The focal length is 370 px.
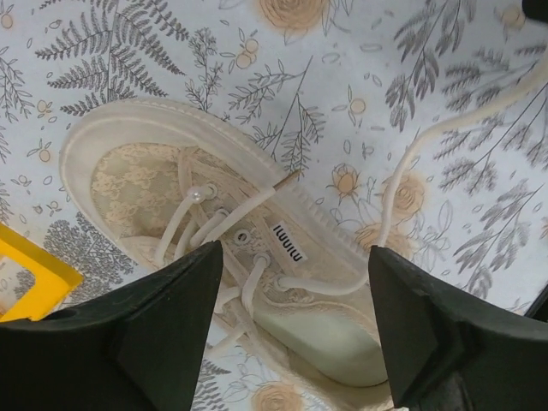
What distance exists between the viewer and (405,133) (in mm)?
227

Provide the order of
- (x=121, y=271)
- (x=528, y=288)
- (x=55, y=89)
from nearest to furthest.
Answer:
(x=528, y=288), (x=55, y=89), (x=121, y=271)

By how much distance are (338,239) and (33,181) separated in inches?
8.79

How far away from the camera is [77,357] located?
6.1 centimetres

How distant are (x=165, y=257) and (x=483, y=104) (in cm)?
20.8

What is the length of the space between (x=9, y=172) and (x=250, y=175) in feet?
0.630

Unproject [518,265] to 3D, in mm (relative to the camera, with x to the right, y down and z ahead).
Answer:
(163, 40, 233)

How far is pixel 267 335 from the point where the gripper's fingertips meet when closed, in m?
0.059

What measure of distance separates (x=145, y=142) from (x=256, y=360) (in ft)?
0.589

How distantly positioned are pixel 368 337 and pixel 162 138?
0.502ft

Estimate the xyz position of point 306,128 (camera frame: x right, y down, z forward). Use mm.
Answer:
(21, -50, 237)

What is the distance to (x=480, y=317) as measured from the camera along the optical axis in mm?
76

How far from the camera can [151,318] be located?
89mm

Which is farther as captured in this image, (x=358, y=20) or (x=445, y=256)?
(x=445, y=256)

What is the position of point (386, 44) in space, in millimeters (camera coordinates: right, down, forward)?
(68, -97, 218)

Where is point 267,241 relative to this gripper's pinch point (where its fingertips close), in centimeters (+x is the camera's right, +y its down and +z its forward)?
(-1.1, -0.1, 4.5)

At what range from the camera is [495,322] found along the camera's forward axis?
0.072 meters

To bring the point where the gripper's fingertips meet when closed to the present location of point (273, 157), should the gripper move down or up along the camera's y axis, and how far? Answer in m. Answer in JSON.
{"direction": "up", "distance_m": 0.052}

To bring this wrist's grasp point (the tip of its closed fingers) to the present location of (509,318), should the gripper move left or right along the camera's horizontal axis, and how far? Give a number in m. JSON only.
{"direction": "right", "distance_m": 0.043}

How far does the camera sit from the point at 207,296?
0.146 meters

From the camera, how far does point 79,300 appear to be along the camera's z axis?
0.294 m

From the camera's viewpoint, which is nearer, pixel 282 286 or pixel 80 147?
pixel 282 286

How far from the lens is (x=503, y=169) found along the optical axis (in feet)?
0.727

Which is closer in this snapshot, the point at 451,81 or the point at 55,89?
the point at 451,81

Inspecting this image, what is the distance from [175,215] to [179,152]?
0.034 metres

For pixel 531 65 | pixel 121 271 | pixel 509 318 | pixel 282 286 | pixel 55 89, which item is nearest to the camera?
pixel 509 318

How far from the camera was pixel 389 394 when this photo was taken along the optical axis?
0.181 meters
